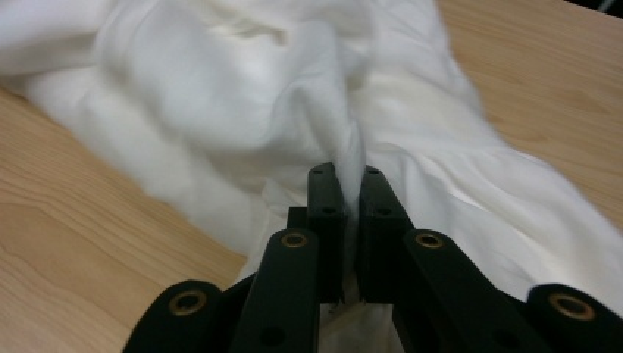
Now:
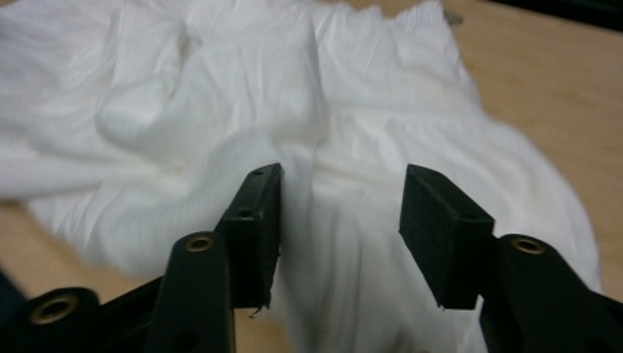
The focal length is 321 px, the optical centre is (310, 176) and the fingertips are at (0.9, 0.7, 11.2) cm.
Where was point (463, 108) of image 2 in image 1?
[469, 127]
